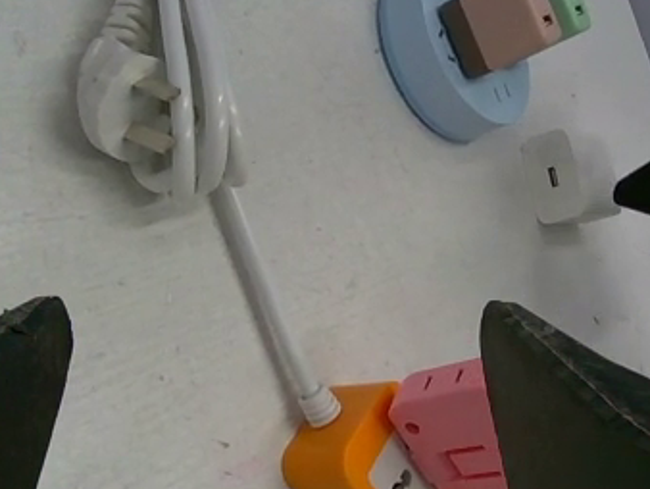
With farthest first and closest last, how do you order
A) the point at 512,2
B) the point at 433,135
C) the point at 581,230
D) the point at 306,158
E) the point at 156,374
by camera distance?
the point at 581,230
the point at 433,135
the point at 512,2
the point at 306,158
the point at 156,374

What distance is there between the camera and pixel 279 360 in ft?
0.962

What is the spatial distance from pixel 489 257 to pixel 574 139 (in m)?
0.100

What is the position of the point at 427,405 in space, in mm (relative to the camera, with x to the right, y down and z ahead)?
(36, 56, 265)

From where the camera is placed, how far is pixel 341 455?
0.865 feet

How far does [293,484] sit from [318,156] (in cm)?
13.9

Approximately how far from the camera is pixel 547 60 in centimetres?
53.3

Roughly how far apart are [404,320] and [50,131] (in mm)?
183

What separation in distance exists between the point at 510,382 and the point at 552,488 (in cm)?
2.4

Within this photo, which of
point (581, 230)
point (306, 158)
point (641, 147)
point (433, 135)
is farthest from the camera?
point (641, 147)

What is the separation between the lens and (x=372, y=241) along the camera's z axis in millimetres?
349

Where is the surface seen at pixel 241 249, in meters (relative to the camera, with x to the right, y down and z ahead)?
(-0.032, 0.002, 0.288)

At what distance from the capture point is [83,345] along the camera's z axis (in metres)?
0.236

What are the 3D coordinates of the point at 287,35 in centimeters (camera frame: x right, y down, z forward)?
(-1.7, -9.4, 33.9)

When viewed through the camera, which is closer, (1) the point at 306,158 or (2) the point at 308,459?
(2) the point at 308,459

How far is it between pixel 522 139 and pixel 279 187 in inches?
8.72

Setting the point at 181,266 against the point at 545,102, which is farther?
the point at 545,102

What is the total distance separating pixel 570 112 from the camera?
0.539 meters

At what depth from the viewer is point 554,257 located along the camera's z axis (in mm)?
473

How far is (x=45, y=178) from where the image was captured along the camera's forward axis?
0.782ft

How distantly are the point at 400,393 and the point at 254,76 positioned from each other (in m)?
0.144

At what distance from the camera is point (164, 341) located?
25.7 cm
